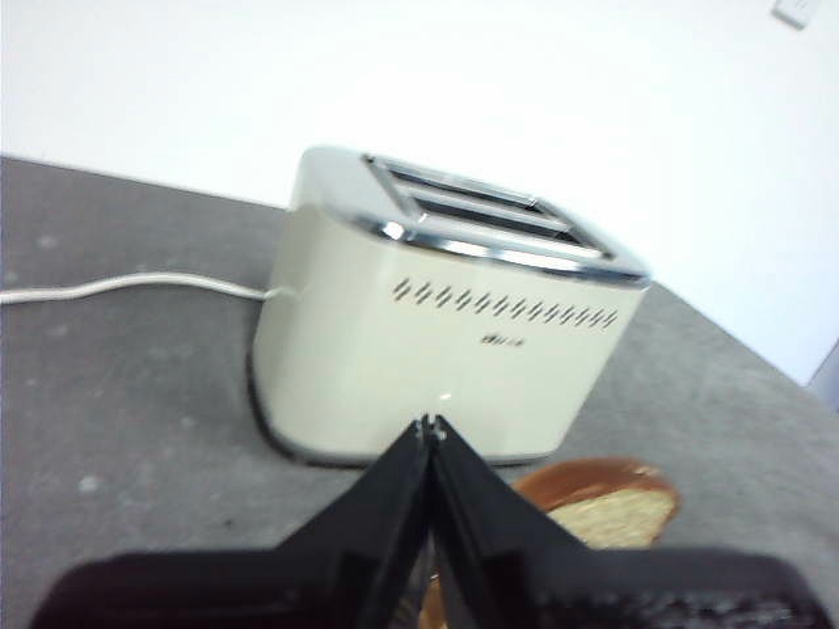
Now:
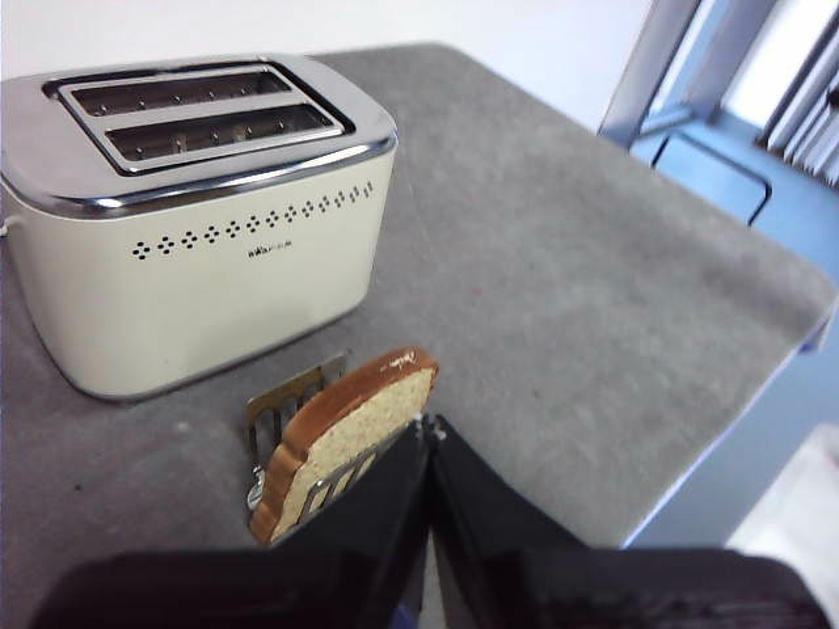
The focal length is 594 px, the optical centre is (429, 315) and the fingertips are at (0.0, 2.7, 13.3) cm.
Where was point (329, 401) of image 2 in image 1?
[564, 477]
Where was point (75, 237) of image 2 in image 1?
[354, 258]
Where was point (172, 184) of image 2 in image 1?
[451, 238]
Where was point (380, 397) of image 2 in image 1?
[616, 501]
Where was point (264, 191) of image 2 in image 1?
[524, 277]
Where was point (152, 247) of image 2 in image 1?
[410, 291]
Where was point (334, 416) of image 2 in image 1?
[567, 495]
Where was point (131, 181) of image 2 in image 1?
[417, 224]
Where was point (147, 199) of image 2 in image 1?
[424, 244]
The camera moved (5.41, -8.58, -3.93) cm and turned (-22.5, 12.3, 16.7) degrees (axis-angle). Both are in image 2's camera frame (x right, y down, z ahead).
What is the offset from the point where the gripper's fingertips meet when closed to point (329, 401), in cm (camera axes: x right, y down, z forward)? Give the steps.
Same point in image 1: (564, 477)
Lens distortion: small
Without the rotation = (564, 477) rotated by (22.5, -12.3, -16.7) degrees = (439, 215)
Parallax in y = 215 − 401 = -186 px
Pixels from centre = 215 − 315 = -100 px
Depth = (focal length × move down − pixels from centre × move ahead) ÷ parallax = (594 × (-8.58) − (-100) × (-3.93)) ÷ (-186) = (-5096.52 − 393) ÷ (-186) = -5489.52 ÷ (-186) = 29.5 cm
Right of the camera = (x − centre x) × depth ÷ focal length = (329 − 429) × 29.5 ÷ 594 = -5.0 cm
Down from the camera = (y − centre y) × depth ÷ focal length = (401 − 315) × 29.5 ÷ 594 = 4.3 cm
Offset = (right, down, depth) − fingertips = (-5.0, 4.3, 29.5) − (0.0, 2.7, 13.3) = (-5.0, 1.6, 16.2) cm
Would closing now pinch that exact spot? no
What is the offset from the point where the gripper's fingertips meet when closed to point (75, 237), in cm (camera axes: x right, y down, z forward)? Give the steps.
Same point in image 1: (354, 258)
Lens distortion: small
Without the rotation = (354, 258) rotated by (22.5, -12.3, -16.7) degrees = (147, 42)
Parallax in y = 42 − 237 = -195 px
Pixels from centre = 42 − 315 = -273 px
Depth = (focal length × move down − pixels from centre × move ahead) ÷ parallax = (594 × (-8.58) − (-273) × (-3.93)) ÷ (-195) = (-5096.52 − 1072.89) ÷ (-195) = -6169.41 ÷ (-195) = 31.6 cm
Right of the camera = (x − centre x) × depth ÷ focal length = (75 − 429) × 31.6 ÷ 594 = -18.8 cm
Down from the camera = (y − centre y) × depth ÷ focal length = (237 − 315) × 31.6 ÷ 594 = -4.1 cm
Offset = (right, down, depth) − fingertips = (-18.8, -4.1, 31.6) − (0.0, 2.7, 13.3) = (-18.8, -6.8, 18.3) cm
Would closing now pinch that exact spot? no
